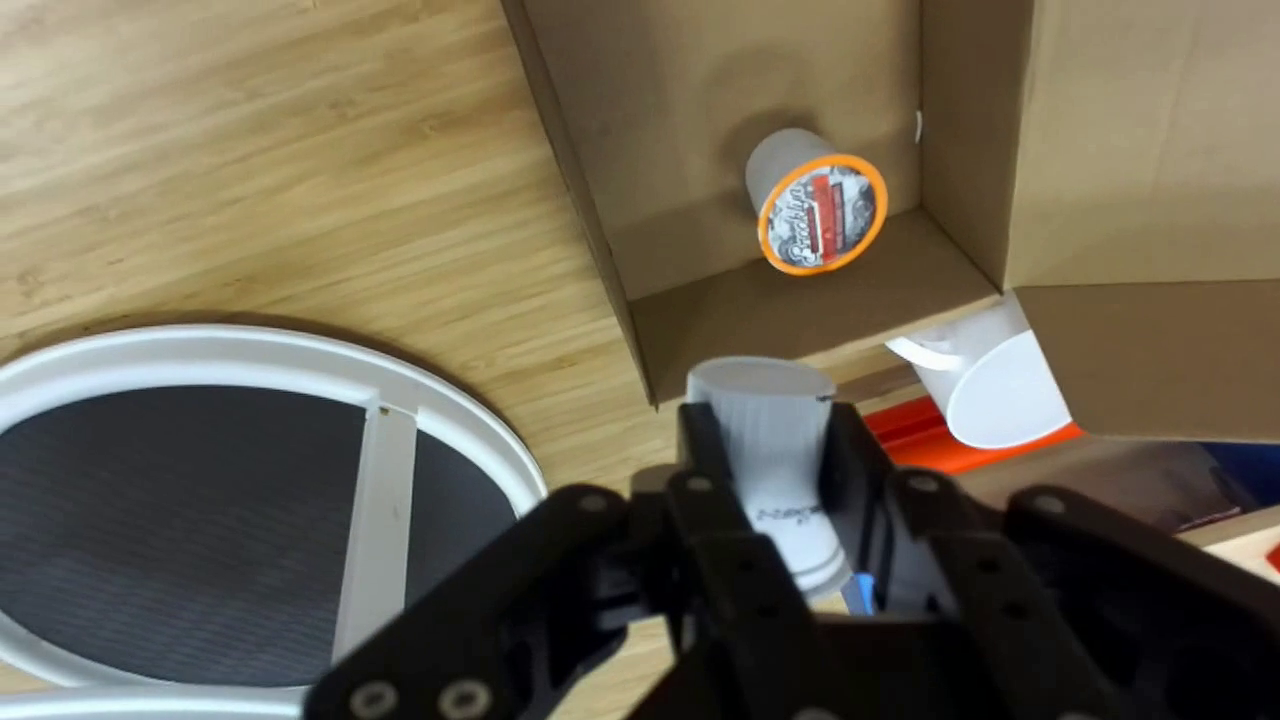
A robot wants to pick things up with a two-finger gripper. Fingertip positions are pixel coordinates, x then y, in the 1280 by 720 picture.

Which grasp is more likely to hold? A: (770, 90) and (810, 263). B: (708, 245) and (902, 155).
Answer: B

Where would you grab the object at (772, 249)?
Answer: [[724, 237], [875, 125]]

